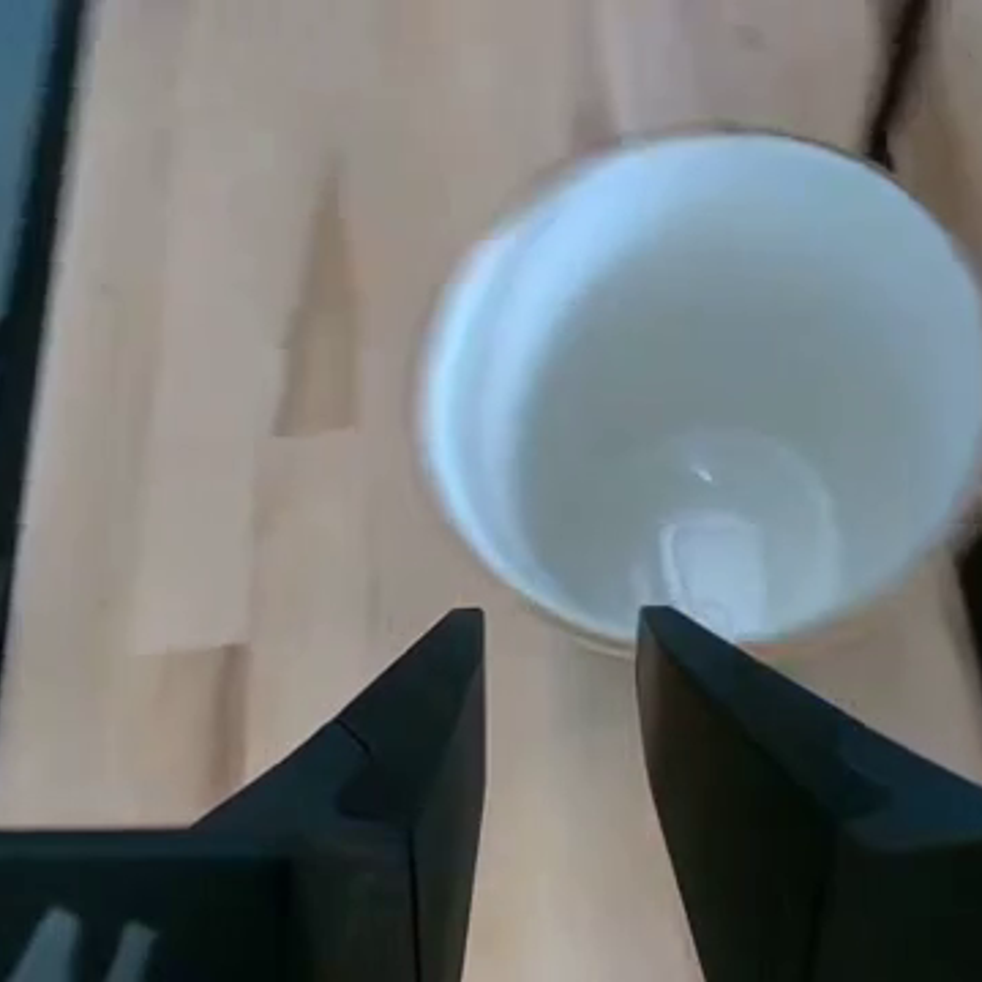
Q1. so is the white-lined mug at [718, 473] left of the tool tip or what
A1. no

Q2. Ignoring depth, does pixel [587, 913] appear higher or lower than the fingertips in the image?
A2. lower

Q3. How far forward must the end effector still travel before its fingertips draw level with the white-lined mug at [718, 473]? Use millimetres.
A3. 146 mm

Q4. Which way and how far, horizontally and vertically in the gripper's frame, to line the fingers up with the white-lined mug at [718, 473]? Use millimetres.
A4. 55 mm right / 28 mm down

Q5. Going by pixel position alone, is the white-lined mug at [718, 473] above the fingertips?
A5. yes

